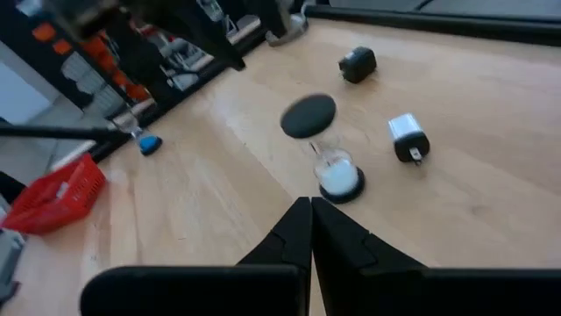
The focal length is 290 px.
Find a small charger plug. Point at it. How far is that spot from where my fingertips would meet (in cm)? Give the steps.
Where the fingertips would meet: pixel (309, 209), depth ~ 10.9 cm
Small charger plug: pixel (412, 145), depth ~ 25.3 cm
Forward = object depth - fingertip depth = 25.3 - 10.9 = 14.4 cm
Right of the fingertips ~ 10.6 cm
Down from the fingertips ~ -3.2 cm
Distance = sqrt(forward**2 + right**2 + down**2) = sqrt(14.4**2 + 10.6**2 + (-3.2)**2) = 18.2 cm
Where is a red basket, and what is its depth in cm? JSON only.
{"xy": [55, 202], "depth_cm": 45.5}
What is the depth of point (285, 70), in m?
0.517
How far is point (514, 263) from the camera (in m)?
0.181
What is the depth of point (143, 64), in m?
0.567
